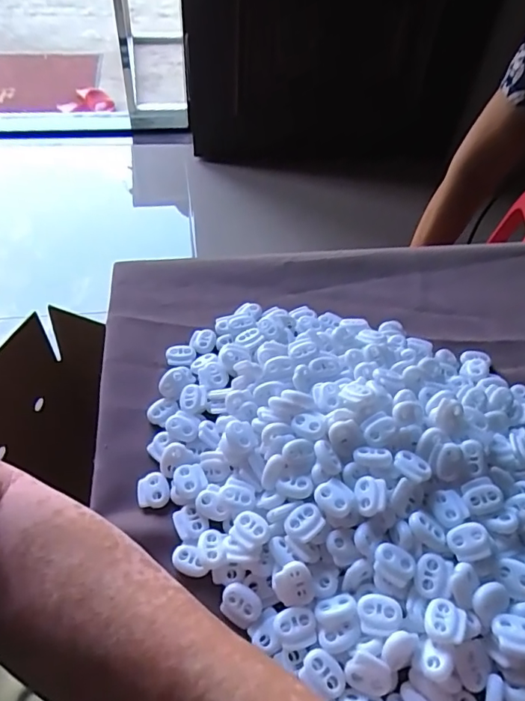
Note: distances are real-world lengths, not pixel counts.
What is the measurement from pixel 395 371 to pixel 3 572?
0.251 meters

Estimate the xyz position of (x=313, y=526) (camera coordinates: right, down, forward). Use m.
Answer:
(0.028, 0.096, 0.278)

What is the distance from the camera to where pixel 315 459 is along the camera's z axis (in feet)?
0.985

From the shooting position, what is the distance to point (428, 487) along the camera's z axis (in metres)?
0.294

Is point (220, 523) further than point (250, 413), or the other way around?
point (250, 413)

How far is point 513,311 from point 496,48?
1.182m

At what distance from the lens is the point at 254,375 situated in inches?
13.76

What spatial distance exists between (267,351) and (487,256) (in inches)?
9.82

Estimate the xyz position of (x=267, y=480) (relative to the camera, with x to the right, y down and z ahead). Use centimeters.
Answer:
(0.3, 7.7, 30.2)

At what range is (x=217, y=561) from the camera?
278 millimetres

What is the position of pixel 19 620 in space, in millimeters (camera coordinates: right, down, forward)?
(-106, 117, 221)

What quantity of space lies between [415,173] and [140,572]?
1.767 m

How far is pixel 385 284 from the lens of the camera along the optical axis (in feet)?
1.461

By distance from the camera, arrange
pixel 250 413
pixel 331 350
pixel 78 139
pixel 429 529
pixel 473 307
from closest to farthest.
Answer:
1. pixel 429 529
2. pixel 250 413
3. pixel 331 350
4. pixel 473 307
5. pixel 78 139

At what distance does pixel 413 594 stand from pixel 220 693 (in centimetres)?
11.6

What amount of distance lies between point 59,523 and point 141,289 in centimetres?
22.8

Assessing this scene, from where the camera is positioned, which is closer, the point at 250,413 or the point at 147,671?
the point at 147,671

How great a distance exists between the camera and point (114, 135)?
5.957 ft

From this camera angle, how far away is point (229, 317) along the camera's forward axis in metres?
0.398

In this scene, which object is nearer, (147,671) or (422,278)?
(147,671)

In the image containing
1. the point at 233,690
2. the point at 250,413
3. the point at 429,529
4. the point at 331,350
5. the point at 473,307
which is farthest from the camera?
the point at 473,307

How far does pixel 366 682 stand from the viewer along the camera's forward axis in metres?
0.244

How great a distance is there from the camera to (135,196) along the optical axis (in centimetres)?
278.3
